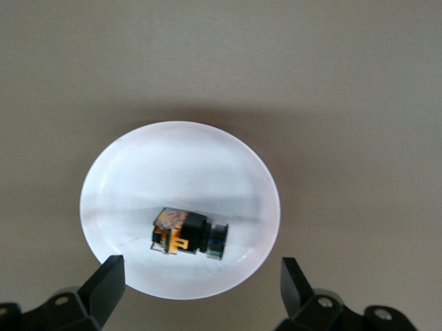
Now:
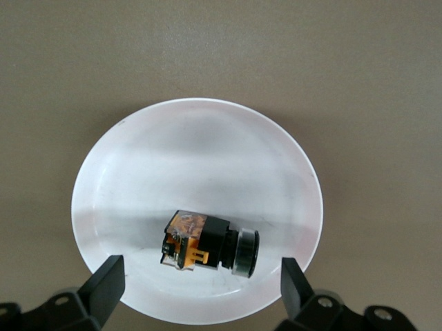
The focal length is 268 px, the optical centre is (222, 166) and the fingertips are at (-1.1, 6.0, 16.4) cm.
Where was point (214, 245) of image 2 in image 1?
[192, 235]
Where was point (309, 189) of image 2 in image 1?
[269, 191]
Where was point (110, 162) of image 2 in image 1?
[110, 170]
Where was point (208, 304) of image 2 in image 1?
[189, 283]
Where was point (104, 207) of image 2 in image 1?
[106, 205]
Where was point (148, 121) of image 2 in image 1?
[140, 138]
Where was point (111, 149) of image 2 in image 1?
[111, 160]
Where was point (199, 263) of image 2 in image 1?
[180, 249]
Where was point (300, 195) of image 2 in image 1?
[262, 196]
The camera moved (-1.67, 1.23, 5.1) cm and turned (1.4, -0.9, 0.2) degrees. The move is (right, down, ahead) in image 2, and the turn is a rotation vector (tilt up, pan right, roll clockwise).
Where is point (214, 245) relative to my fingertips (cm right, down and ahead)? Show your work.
Same point in image 1: (192, 235)
Lens distortion: small
Without the rotation = (192, 235) rotated by (-1.4, 0.9, -0.2) degrees = (196, 242)
Shift in x = 196 - 214 = -18 px
Pixels from centre = 196 - 222 = -26 px
Depth = (focal length * move right - pixels from centre * move ahead) / shift = (268 * (-1.67) - (-26) * 5.1) / (-18) = (-447.56 - (-132.6)) / (-18) = -314.96 / (-18) = 17.5 cm
Right of the camera = (x - centre x) * depth / focal length = (214 - 222) * 17.5 / 268 = -0.5 cm
Down from the camera = (y - centre y) * depth / focal length = (245 - 166) * 17.5 / 268 = 5.2 cm
Offset = (right, down, depth) - fingertips = (-0.5, 5.2, 17.5) - (-1.1, 6.0, 16.4) = (0.6, -0.8, 1.1) cm
Is that point where the fingertips would close? maybe
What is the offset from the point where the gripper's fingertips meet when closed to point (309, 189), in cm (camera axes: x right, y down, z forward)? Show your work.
Same point in image 1: (269, 191)
Lens distortion: small
Without the rotation = (269, 191) rotated by (-1.4, 0.9, -0.2) degrees = (274, 198)
Shift in x = 274 - 309 = -35 px
Pixels from centre = 274 - 222 = 52 px
Depth = (focal length * move right - pixels from centre * move ahead) / shift = (268 * (-1.67) - 52 * 5.1) / (-35) = (-447.56 - 265.2) / (-35) = -712.76 / (-35) = 20.4 cm
Right of the camera = (x - centre x) * depth / focal length = (309 - 222) * 20.4 / 268 = 6.6 cm
Down from the camera = (y - centre y) * depth / focal length = (189 - 166) * 20.4 / 268 = 1.8 cm
Offset = (right, down, depth) - fingertips = (6.6, 1.8, 20.4) - (-1.1, 6.0, 16.4) = (7.7, -4.2, 4.0) cm
Is that point where the fingertips would close? no
